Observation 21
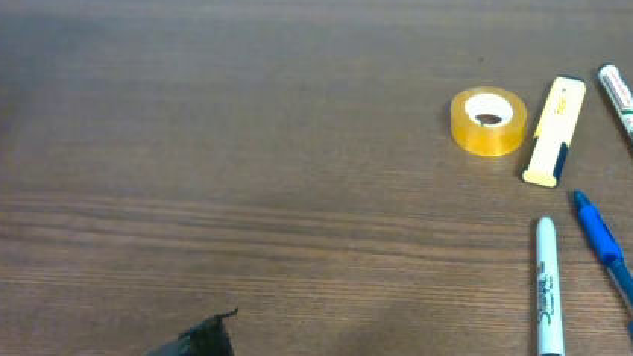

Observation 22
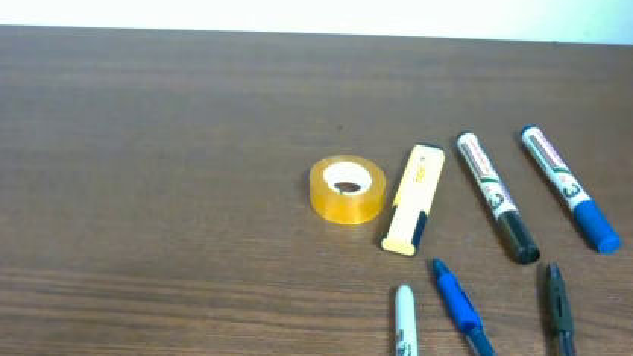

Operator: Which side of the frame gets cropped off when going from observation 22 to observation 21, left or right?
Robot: Right
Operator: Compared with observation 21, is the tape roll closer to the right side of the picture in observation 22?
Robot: No
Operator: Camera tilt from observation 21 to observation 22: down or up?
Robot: Up
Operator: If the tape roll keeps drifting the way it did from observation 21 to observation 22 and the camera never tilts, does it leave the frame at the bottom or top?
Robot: Bottom
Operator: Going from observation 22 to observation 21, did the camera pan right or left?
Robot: Left
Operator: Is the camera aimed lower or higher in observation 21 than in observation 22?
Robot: Lower
